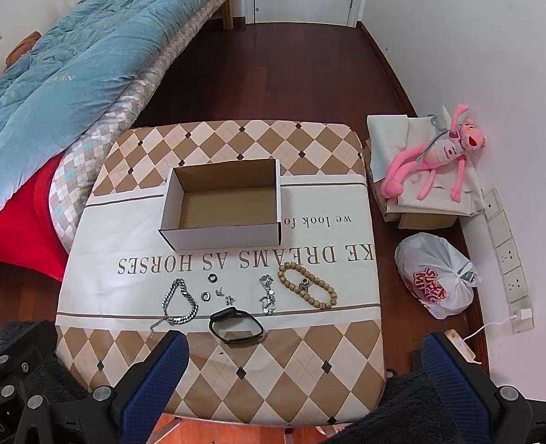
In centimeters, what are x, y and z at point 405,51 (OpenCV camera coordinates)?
(67.6, -95.4, 118.4)

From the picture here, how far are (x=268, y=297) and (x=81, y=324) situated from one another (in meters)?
0.339

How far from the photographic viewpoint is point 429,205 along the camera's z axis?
764 millimetres

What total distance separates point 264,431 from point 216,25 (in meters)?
2.667

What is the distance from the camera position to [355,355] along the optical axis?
351mm

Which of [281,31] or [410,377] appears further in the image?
[281,31]

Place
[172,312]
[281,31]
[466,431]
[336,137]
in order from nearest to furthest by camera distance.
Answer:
[466,431] → [172,312] → [336,137] → [281,31]

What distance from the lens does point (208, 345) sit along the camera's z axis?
1.204 feet

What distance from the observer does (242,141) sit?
0.562m

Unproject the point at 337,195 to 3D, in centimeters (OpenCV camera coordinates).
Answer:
(11.4, -4.8, 48.8)

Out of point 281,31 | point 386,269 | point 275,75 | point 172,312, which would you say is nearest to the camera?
point 172,312

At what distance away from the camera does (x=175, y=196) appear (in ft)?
1.478

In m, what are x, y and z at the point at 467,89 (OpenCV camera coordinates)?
(0.667, -0.506, 0.739)

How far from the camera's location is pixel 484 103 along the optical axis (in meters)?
0.659

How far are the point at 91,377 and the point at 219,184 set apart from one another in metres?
0.402

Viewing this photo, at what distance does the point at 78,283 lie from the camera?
41.7 centimetres

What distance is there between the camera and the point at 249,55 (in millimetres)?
1630

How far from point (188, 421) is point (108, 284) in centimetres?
52.9

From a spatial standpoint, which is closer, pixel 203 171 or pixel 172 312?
pixel 172 312

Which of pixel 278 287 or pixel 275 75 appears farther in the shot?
pixel 275 75

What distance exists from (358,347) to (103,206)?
1.757ft

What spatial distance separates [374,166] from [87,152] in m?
0.884

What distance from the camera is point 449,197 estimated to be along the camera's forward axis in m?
0.779
